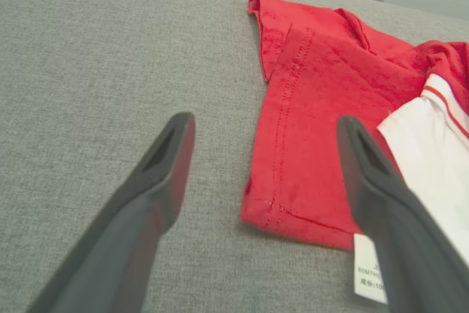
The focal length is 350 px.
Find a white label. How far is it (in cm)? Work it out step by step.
Location: (369, 284)
Opposite edges: (357, 234), (371, 299)
Span in pixels = √((371 - 357)² + (299 - 234)²) = 66 px
Real span ≈ 3.0 cm
Depth = focal length × real span / span in pixels = 350 × 3.0 / 66 = 15.9 cm
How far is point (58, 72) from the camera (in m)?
0.224
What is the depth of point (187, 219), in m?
0.176
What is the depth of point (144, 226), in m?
0.073
